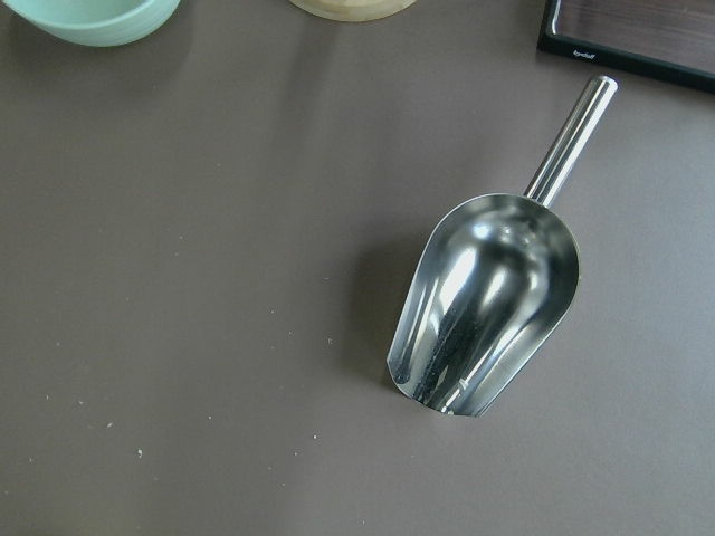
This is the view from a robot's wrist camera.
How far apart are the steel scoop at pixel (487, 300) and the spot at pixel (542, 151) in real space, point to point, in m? ~0.124 m
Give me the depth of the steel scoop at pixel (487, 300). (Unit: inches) ~13.3 in
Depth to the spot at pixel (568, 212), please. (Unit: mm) ~368 mm
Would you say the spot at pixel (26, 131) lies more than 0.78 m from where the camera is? No
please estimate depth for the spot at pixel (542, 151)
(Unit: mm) ~377 mm
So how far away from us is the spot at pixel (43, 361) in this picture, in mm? ~342 mm
